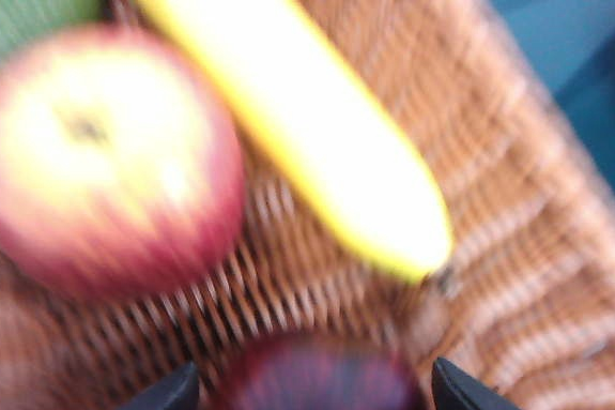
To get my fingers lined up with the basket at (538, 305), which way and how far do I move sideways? 68 millimetres right
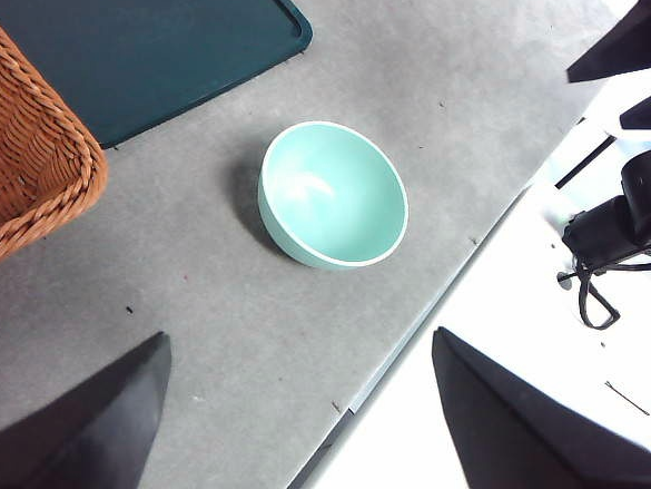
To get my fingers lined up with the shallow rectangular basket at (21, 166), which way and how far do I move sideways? 181 millimetres left
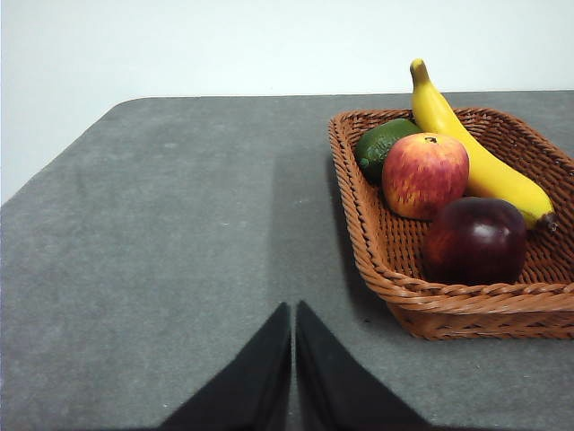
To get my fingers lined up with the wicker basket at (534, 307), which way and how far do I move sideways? 119 millimetres right
